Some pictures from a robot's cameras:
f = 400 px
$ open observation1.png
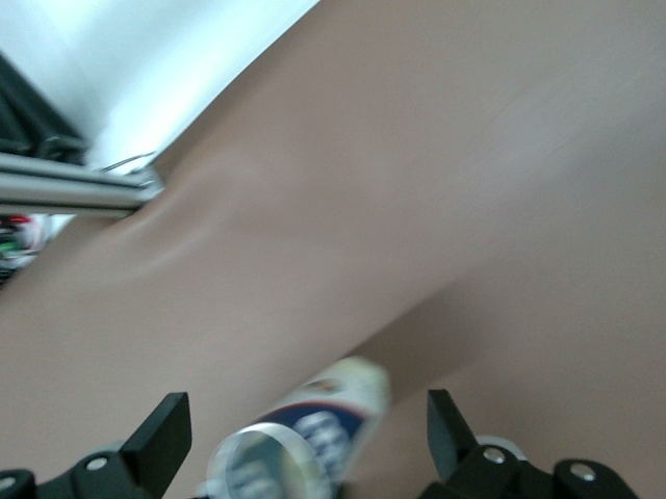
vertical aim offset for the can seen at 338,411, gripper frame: down by 81 mm
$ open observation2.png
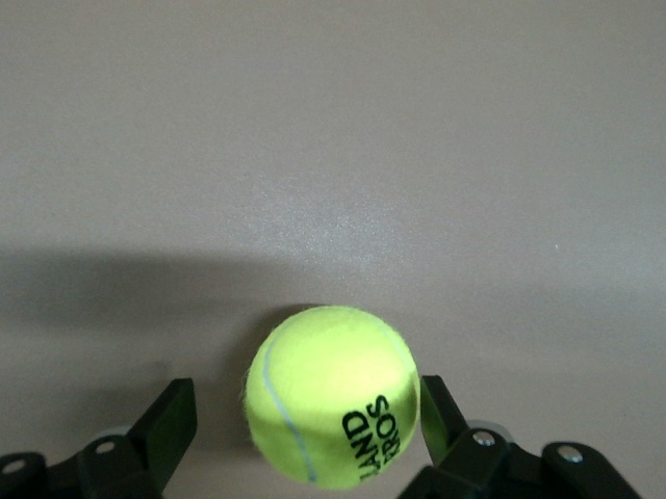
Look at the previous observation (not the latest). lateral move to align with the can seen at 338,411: right by 15 mm
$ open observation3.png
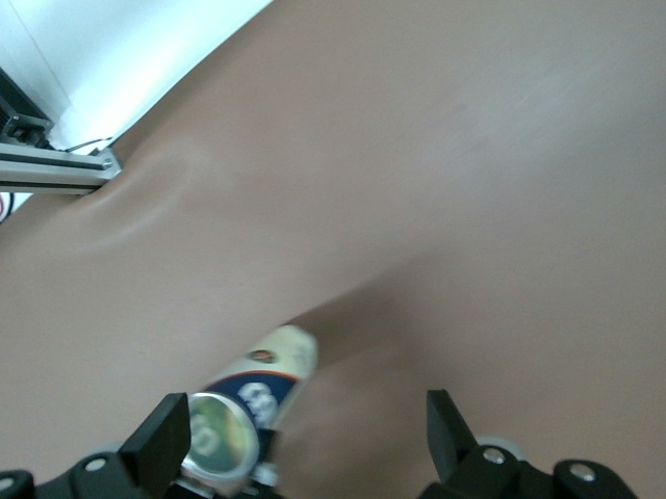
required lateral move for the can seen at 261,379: left
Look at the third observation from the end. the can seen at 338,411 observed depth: 311 mm
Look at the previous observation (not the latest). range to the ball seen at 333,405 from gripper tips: 38 mm
